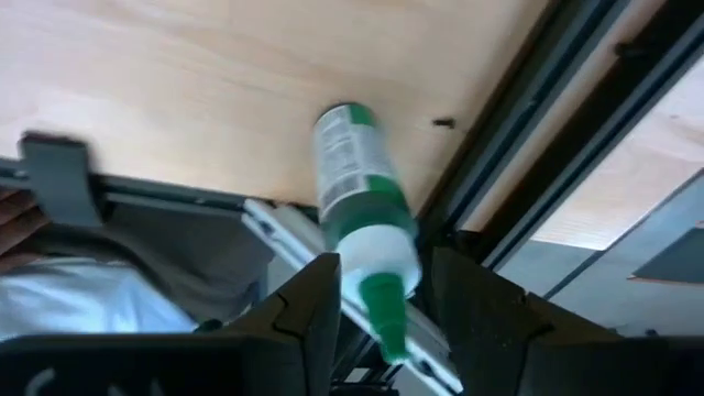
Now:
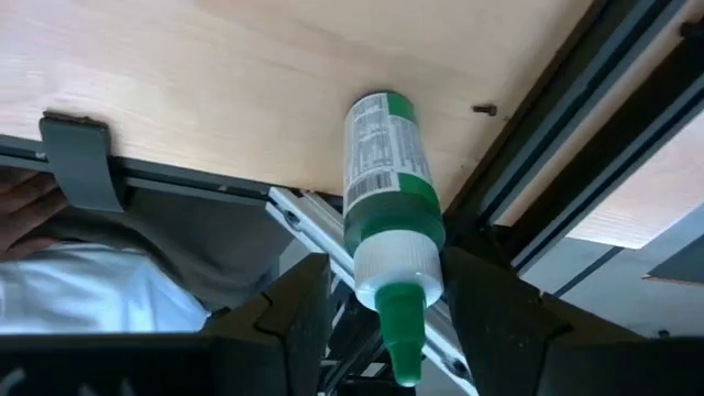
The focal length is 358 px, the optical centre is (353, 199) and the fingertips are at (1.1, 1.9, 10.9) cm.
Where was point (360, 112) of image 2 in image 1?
[326, 125]
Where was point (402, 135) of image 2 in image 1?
[365, 141]
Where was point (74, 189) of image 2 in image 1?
[54, 205]
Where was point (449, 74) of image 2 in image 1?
[409, 91]
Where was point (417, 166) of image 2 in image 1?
[383, 166]
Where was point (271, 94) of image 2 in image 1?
[242, 112]
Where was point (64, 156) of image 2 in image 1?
[44, 174]
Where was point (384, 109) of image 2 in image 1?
[347, 119]
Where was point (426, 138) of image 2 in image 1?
[391, 149]
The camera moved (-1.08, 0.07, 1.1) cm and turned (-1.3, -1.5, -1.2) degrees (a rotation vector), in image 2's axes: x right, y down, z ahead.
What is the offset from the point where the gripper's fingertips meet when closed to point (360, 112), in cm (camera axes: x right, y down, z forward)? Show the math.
In image 1: (326, 125)
Lens distortion: small
Corrected for the turn = (326, 125) rotated by (1.3, 1.5, 1.2) degrees = (337, 116)
Disparity in x = 337 - 360 = -23 px
Pixels from centre = 337 - 353 = -16 px
Depth = (focal length · move right - pixels from centre · move ahead) / disparity = (358 · (-1.08) - (-16) · 1.1) / (-23) = (-386.64 - (-17.6)) / (-23) = -369.04 / (-23) = 16.0 cm
Right of the camera = (x - centre x) · depth / focal length = (360 - 353) · 16.0 / 358 = 0.3 cm
Down from the camera = (y - centre y) · depth / focal length = (112 - 199) · 16.0 / 358 = -3.9 cm
Offset = (right, down, depth) - fingertips = (0.3, -3.9, 16.0) - (1.1, 1.9, 10.9) = (-0.8, -5.8, 5.1) cm
Is that point where the fingertips would close? no
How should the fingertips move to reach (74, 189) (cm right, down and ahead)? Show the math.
In image 1: (54, 205)
Lens distortion: small
Corrected for the turn = (54, 205) rotated by (1.3, 1.5, 1.2) degrees = (70, 191)
Disparity in x = 70 - 74 = -4 px, too small to triangulate
Depth ≈ 16.8 cm
Right of the camera ≈ -13.3 cm
Down from the camera ≈ -0.5 cm
Offset = (right, down, depth) - fingertips = (-13.3, -0.5, 16.8) - (1.1, 1.9, 10.9) = (-14.4, -2.4, 5.9) cm
Is that point where the fingertips would close? no
